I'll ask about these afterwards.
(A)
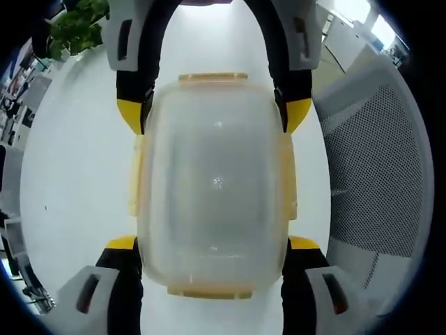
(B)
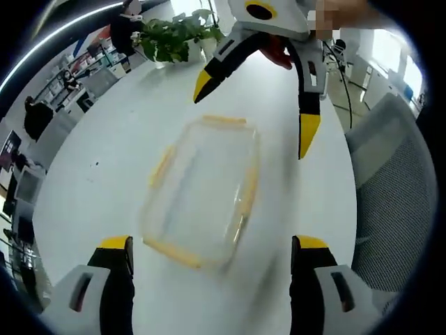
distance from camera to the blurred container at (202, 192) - 22 centimeters
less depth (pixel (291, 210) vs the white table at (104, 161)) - pixel (291, 210)
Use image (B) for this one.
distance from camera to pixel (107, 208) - 23 centimeters
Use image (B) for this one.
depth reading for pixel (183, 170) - 25 centimeters
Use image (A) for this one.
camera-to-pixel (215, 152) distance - 15 centimeters
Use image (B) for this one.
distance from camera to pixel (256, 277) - 15 centimeters
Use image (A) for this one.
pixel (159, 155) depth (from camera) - 14 centimeters
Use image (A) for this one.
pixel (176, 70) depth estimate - 20 centimeters
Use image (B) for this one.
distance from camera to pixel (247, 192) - 21 centimeters
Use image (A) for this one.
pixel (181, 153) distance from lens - 15 centimeters
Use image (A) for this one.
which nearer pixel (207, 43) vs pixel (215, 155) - pixel (215, 155)
